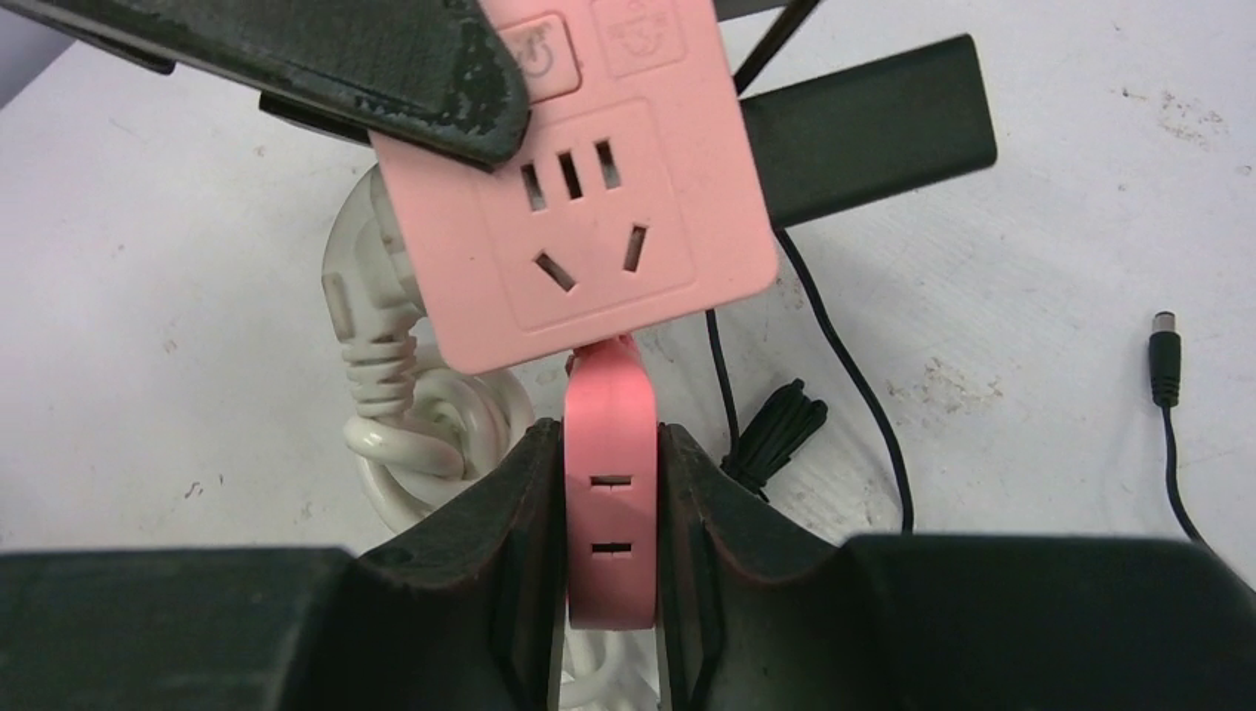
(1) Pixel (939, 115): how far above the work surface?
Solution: 132mm
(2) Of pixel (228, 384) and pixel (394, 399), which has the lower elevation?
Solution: Pixel (228, 384)
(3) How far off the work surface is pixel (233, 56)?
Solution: 188mm
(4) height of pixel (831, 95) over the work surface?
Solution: 137mm
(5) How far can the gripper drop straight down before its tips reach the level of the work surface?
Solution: 101mm
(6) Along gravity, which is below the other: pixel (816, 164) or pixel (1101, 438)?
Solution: Pixel (1101, 438)
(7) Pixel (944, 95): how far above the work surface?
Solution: 133mm
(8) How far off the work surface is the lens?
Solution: 242mm
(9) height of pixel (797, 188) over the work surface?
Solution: 132mm
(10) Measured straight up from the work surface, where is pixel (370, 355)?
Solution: 127mm
